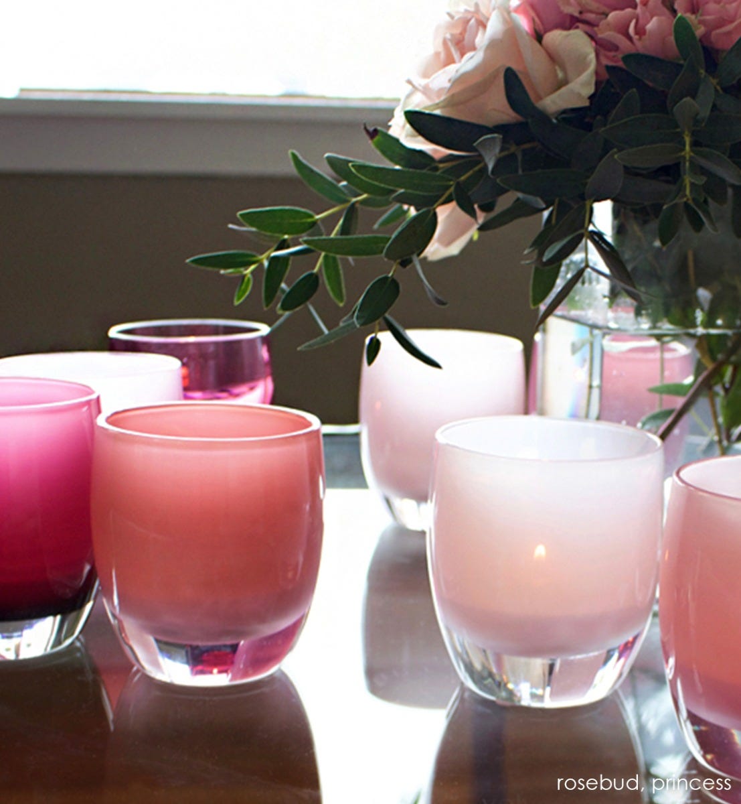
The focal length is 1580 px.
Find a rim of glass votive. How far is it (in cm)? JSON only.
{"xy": [547, 419], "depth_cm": 60.9}
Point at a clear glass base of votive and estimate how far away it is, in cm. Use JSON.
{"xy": [541, 673], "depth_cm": 55.0}
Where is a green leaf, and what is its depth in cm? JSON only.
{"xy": [403, 177], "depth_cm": 58.5}
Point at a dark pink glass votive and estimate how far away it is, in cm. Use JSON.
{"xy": [207, 355], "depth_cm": 79.2}
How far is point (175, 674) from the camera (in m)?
0.559
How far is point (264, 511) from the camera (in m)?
0.543
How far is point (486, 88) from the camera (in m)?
0.588
